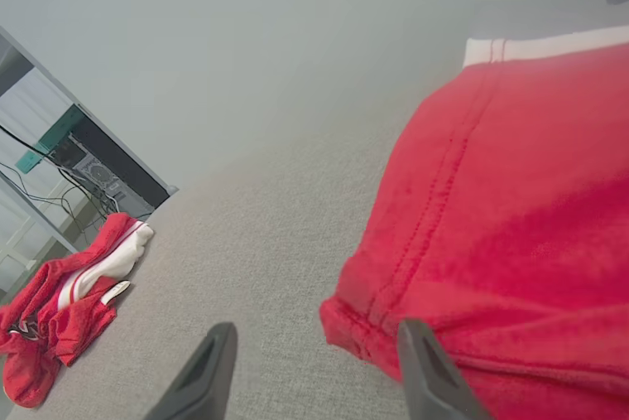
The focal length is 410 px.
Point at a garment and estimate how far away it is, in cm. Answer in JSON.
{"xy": [57, 316], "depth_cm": 37.4}
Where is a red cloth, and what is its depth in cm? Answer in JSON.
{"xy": [605, 231], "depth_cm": 10.6}
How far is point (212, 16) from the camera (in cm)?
63.0
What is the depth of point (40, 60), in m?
0.788
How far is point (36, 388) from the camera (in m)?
0.375
